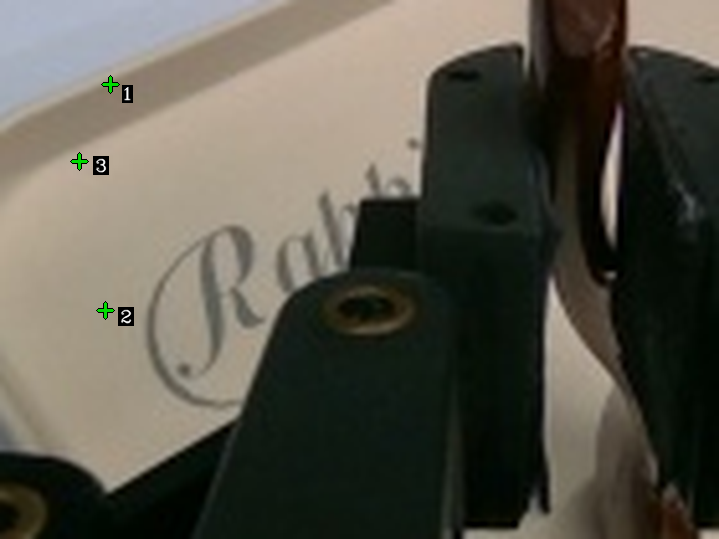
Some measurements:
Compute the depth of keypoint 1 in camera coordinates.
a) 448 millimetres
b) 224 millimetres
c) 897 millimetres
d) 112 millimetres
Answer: b) 224 millimetres
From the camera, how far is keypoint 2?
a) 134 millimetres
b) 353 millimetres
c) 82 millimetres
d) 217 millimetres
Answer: d) 217 millimetres
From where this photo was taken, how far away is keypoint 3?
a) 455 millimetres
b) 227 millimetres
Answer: b) 227 millimetres
